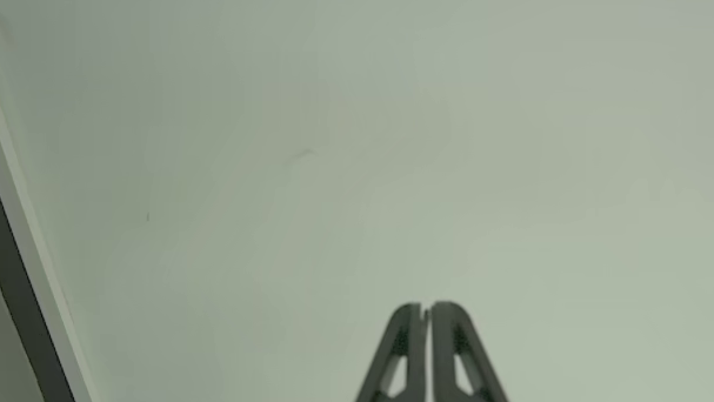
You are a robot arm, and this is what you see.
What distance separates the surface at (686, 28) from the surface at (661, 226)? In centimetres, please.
around 20.5 cm
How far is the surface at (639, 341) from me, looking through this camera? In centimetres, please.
around 65.9 cm
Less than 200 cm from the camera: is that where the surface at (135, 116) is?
yes
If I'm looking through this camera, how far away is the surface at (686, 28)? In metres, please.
around 0.534 m
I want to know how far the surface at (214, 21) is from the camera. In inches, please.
around 22.8 in
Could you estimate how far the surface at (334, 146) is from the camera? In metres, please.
around 0.612 m
